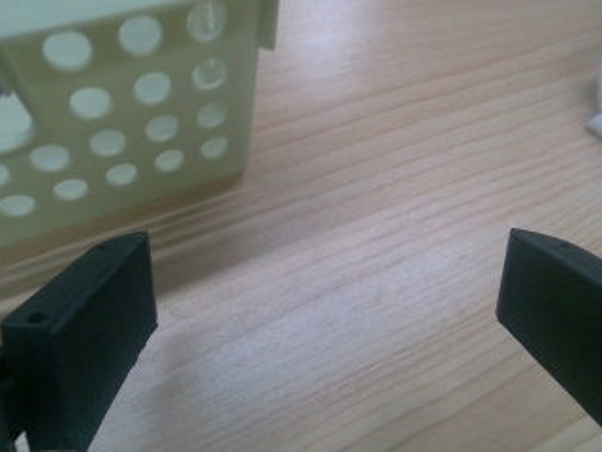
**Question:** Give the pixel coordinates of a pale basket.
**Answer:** x=74, y=121

